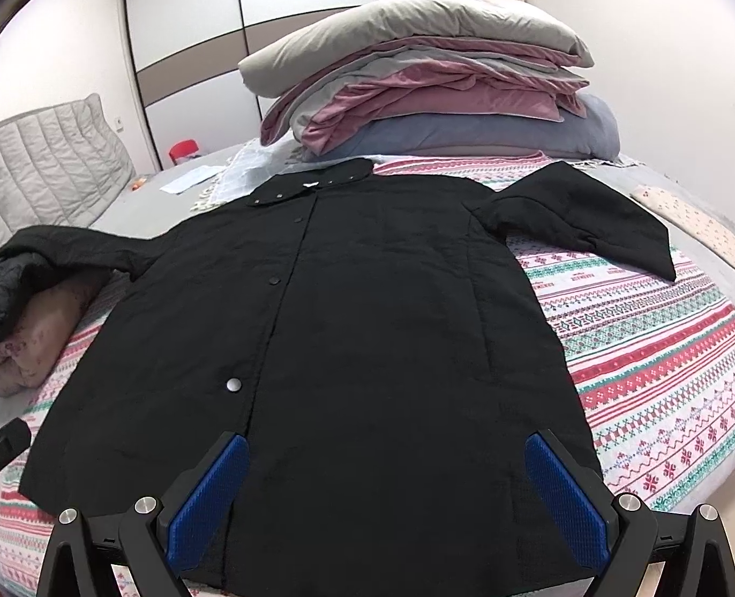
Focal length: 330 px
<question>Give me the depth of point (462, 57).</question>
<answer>23.9 inches</answer>
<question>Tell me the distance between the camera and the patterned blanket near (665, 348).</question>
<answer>10.1 inches</answer>
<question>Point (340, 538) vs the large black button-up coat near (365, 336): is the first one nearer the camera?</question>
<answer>yes</answer>
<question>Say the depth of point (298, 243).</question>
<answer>17.8 inches</answer>
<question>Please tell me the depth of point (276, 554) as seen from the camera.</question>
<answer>6.6 inches</answer>
